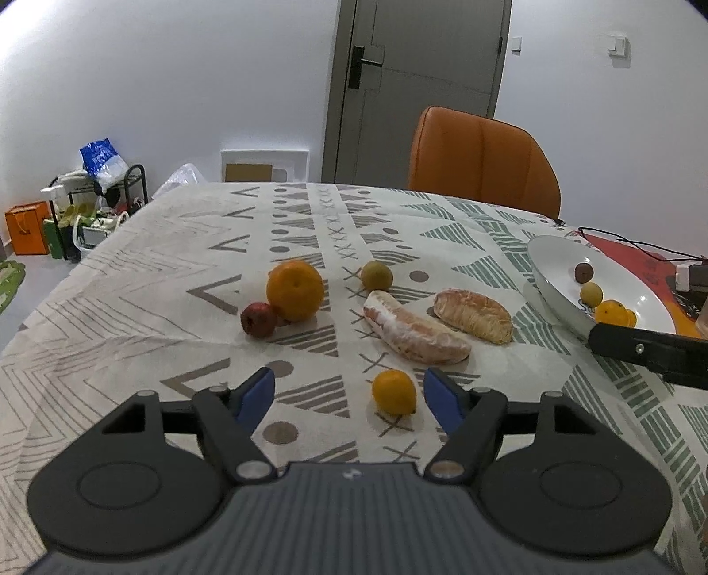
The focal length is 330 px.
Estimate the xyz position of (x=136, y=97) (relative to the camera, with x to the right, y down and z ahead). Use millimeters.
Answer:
(-1141, -1050, 1226)

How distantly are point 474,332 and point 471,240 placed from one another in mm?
180

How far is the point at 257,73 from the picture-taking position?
1.293m

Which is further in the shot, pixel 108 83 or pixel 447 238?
pixel 108 83

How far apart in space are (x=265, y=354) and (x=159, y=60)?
71.17 inches

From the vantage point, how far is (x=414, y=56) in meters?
1.305

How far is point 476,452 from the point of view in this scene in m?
0.065

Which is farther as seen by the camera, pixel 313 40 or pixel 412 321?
pixel 313 40

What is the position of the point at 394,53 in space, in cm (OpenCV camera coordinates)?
(21.6, -119.5, 129.5)

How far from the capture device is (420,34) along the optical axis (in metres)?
1.233

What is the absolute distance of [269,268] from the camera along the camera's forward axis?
276mm

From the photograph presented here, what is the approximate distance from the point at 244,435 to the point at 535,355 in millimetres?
234

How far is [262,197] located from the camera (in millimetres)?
427

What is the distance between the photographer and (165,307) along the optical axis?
0.728ft

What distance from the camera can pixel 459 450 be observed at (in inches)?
2.61

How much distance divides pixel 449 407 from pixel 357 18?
173.7 centimetres

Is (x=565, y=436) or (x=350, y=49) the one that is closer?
(x=565, y=436)

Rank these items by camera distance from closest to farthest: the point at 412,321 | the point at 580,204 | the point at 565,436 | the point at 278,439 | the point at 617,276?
the point at 565,436
the point at 278,439
the point at 412,321
the point at 617,276
the point at 580,204

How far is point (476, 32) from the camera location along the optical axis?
4.003 ft

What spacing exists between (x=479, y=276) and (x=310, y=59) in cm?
151.6

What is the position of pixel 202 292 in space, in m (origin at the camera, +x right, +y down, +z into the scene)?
(-0.116, -0.002, 0.240)

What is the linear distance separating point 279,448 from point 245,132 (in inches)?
65.66

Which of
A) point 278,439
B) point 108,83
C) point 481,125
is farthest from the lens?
point 108,83
